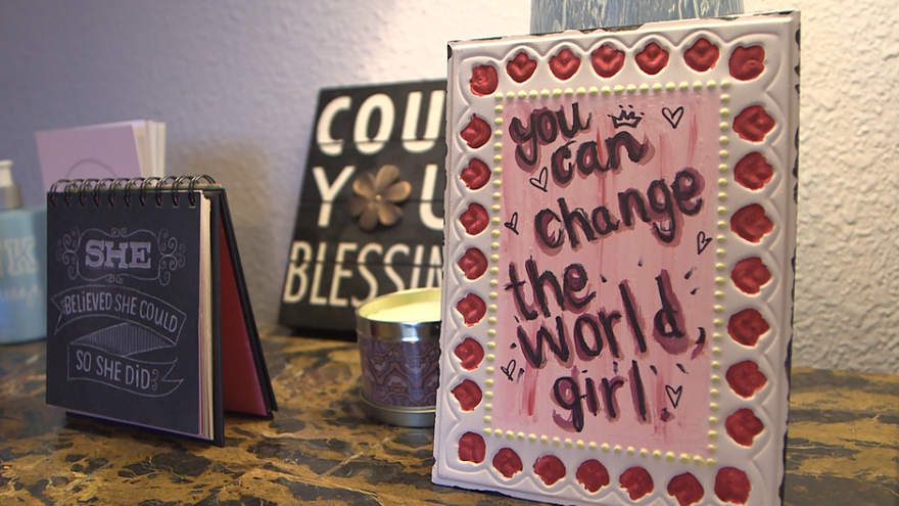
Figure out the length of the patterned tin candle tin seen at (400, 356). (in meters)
roughly 0.076 m

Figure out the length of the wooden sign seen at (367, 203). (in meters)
roughly 0.198 m

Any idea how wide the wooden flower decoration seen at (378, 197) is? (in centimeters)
roughly 5.2 cm

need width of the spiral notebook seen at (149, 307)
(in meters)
roughly 0.118 m

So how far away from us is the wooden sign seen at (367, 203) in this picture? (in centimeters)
roughly 69.8 cm

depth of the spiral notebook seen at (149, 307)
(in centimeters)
roughly 51.6 cm

